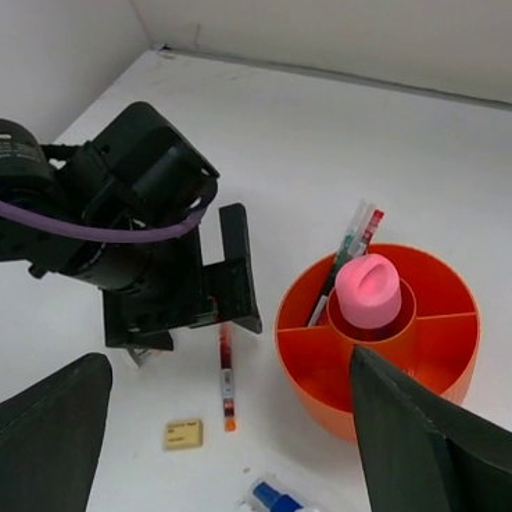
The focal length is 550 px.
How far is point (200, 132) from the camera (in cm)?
73.4
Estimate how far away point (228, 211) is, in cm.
46.1
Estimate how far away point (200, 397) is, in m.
0.510
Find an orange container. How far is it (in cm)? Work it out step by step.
Location: (432, 342)
Opposite edges: (284, 368), (474, 300)
Size in pixels = sqrt((474 - 284)**2 + (368 - 300)**2) = 202 px
Real size ~ 14.8 cm
Distance from the camera = focal length * real size / size in pixels = 550 * 14.8 / 202 = 40.3 cm
